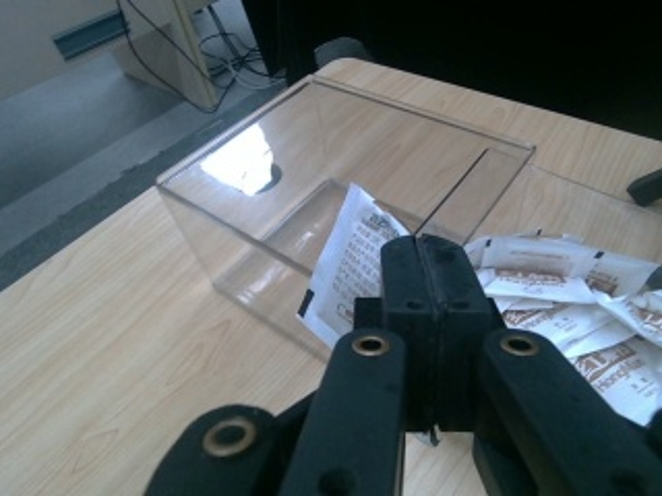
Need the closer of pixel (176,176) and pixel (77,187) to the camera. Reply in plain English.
In the comparison between pixel (176,176) and pixel (77,187), the closer to the camera is pixel (176,176).

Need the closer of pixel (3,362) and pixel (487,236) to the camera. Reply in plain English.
Comparing pixel (3,362) with pixel (487,236), the nearer to the camera is pixel (487,236).

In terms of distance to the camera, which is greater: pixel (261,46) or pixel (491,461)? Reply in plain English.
Looking at pixel (261,46) and pixel (491,461), the one further back is pixel (261,46).

